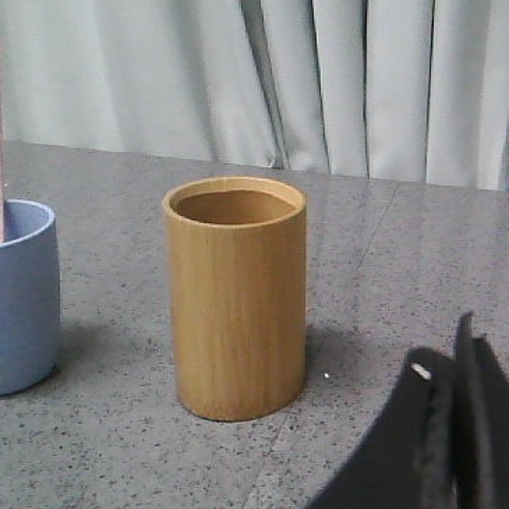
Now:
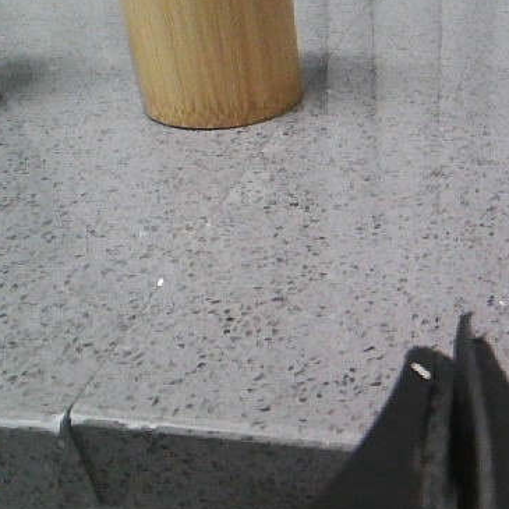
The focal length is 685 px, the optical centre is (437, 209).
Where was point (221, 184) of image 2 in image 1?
[240, 488]
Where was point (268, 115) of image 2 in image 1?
[278, 406]
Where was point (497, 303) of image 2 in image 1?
out of view
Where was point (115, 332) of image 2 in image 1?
out of view
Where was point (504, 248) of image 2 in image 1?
out of view
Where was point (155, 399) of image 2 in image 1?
out of view
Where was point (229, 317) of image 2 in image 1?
out of view
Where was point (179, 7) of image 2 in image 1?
[221, 338]
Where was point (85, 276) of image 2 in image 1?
out of view
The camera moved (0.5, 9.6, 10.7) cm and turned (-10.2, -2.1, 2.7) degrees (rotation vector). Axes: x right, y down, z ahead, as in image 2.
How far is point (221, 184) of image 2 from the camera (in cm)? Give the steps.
In image 1: (240, 488)
Lens distortion: small
Corrected for the turn = (240, 488) rotated by (10.2, 2.1, -2.7) degrees = (286, 360)
Parallax in y = 360 - 184 = 176 px
Pixels from centre = 360 - 209 = 151 px
Depth = (focal length * move down - pixels from centre * move ahead) / parallax = (685 * 9.6 - 151 * 10.7) / 176 = (6576 - 1615.7) / 176 = 4960.3 / 176 = 28.2 cm
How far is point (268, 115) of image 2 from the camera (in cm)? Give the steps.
In image 1: (278, 406)
Lens distortion: small
Corrected for the turn = (278, 406) rotated by (10.2, 2.1, -2.7) degrees = (316, 284)
Parallax in y = 284 - 115 = 169 px
Pixels from centre = 284 - 209 = 75 px
Depth = (focal length * move down - pixels from centre * move ahead) / parallax = (685 * 9.6 - 75 * 10.7) / 169 = (6576 - 802.5) / 169 = 5773.5 / 169 = 34.2 cm
